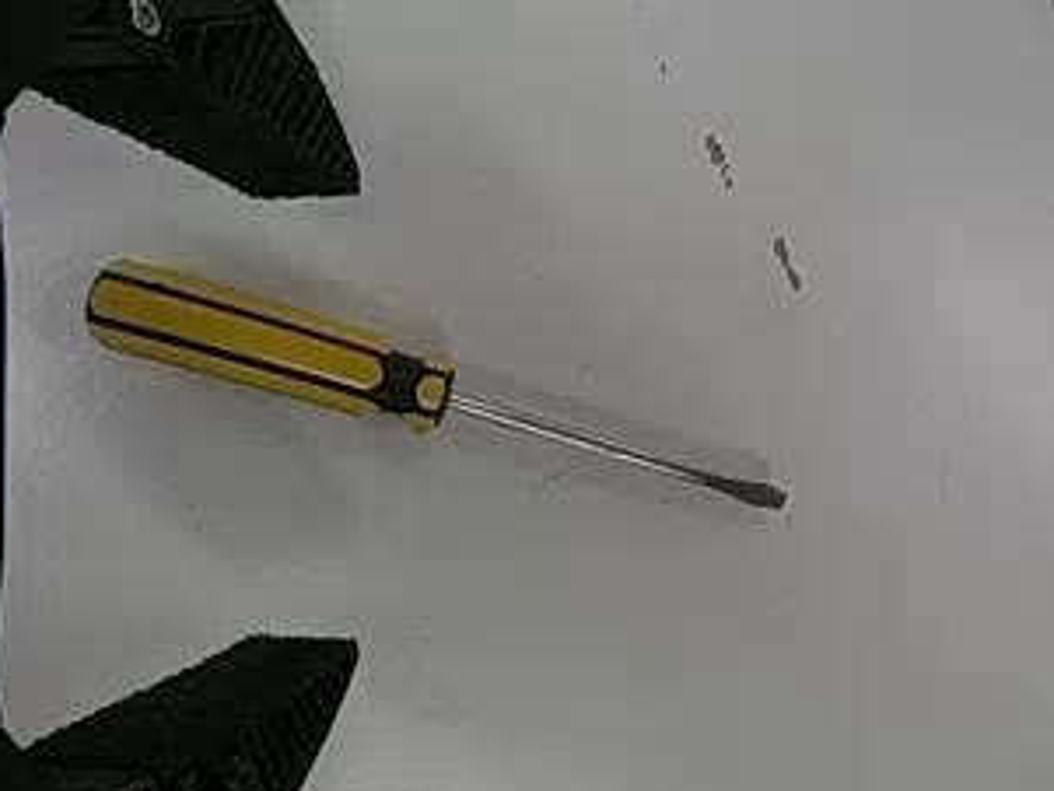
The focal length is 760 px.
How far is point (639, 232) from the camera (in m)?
0.214
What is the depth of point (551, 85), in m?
0.203
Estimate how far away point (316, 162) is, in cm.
18.7
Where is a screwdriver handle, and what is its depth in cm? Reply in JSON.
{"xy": [162, 316], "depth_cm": 16.2}
